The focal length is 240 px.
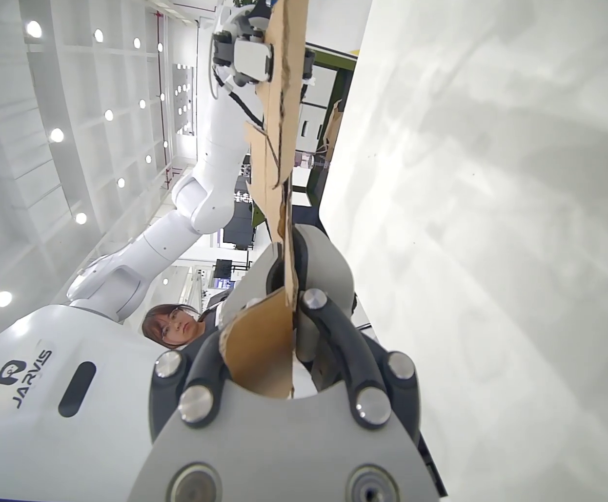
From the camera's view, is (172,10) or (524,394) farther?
(172,10)

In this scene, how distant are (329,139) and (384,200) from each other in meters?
0.69

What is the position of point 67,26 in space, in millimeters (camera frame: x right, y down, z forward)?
(-3774, -3546, 2836)

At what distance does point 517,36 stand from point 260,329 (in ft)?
1.10

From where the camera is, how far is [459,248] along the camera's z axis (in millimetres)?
261

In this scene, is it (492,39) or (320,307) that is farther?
(492,39)

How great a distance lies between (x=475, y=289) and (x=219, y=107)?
388 millimetres

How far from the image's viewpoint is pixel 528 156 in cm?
19.0

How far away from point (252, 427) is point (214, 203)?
0.44m

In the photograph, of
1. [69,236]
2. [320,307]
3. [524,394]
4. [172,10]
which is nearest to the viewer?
[320,307]

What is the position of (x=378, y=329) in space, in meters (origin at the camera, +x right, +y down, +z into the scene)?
(0.132, 0.138, 0.417)

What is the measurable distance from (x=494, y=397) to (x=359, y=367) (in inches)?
9.88

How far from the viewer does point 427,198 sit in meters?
0.31

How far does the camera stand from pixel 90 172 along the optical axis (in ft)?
12.99

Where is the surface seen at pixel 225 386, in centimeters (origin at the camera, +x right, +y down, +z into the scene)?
(-2.2, 3.7, 6.3)

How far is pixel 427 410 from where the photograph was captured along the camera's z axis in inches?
11.65

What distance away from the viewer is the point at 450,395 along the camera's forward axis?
26.5 cm

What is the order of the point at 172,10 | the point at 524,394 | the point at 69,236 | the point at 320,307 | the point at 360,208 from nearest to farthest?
the point at 320,307
the point at 524,394
the point at 360,208
the point at 69,236
the point at 172,10

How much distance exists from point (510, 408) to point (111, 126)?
251.91 inches

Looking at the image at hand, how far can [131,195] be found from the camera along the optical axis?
207.42 inches

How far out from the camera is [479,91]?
23.0 centimetres

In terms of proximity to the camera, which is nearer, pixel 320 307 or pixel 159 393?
pixel 159 393

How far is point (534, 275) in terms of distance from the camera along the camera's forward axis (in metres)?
0.19
